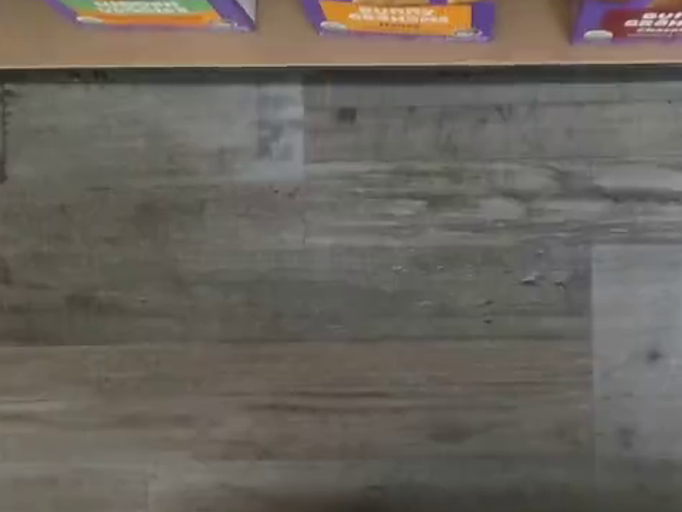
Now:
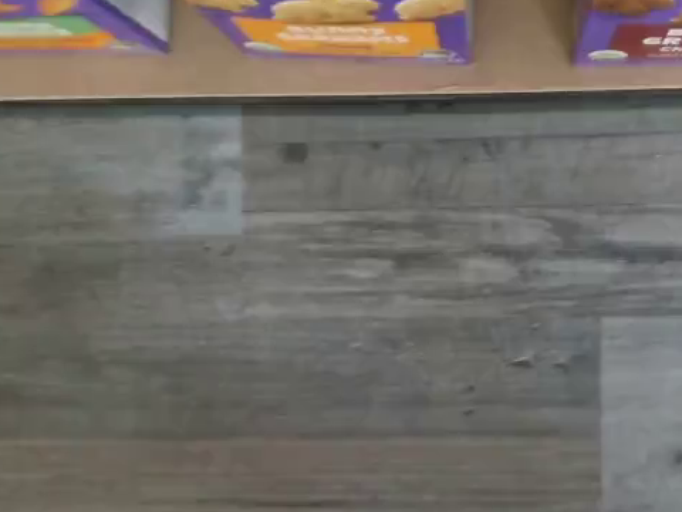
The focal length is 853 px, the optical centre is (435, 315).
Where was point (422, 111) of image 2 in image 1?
[449, 81]
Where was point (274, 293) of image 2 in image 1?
[331, 227]
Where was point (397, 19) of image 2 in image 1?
[444, 2]
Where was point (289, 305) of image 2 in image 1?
[342, 236]
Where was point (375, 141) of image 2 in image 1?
[412, 105]
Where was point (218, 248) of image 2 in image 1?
[285, 190]
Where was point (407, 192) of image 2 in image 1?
[437, 146]
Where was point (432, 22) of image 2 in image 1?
[470, 5]
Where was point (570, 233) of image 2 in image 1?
[567, 180]
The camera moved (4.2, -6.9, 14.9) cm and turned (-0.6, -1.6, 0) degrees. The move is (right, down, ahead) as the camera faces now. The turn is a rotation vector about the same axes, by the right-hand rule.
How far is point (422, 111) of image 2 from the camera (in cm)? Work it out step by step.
In image 1: (449, 81)
Lens distortion: small
Without the rotation = (449, 81) rotated by (0.6, 1.6, 0) degrees = (473, 71)
Parallax in x = 473 - 422 = 51 px
Pixels from centre = 473 - 435 = 38 px
Depth = (focal length × move right - pixels from centre × move ahead) / parallax = (853 × 4.2 - 38 × 14.9) / 51 = (3582.6 - 566.2) / 51 = 3016.4 / 51 = 59.1 cm
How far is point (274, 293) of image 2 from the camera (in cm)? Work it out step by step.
In image 1: (331, 227)
Lens distortion: small
Without the rotation = (331, 227) rotated by (0.6, 1.6, 0) degrees = (355, 218)
Parallax in x = 355 - 274 = 81 px
Pixels from centre = 355 - 435 = -80 px
Depth = (focal length × move right - pixels from centre × move ahead) / parallax = (853 × 4.2 - (-80) × 14.9) / 81 = (3582.6 - (-1192)) / 81 = 4774.6 / 81 = 58.9 cm
